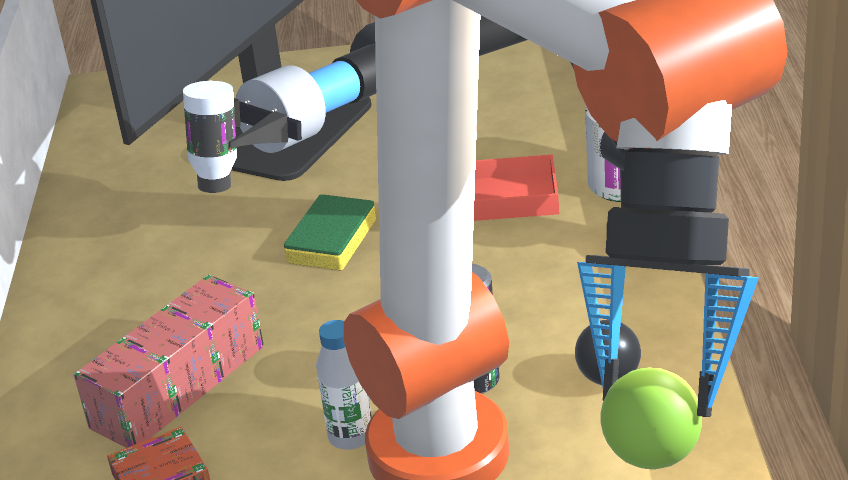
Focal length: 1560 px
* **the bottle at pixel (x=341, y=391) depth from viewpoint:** 5 feet
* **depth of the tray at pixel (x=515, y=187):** 6 feet
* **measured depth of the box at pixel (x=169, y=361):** 5 feet
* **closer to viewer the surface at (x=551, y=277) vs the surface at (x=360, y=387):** the surface at (x=360, y=387)
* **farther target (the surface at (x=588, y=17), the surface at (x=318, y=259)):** the surface at (x=318, y=259)
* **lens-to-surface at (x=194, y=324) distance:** 5 feet
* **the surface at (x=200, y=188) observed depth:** 5 feet
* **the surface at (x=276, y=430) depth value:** 5 feet
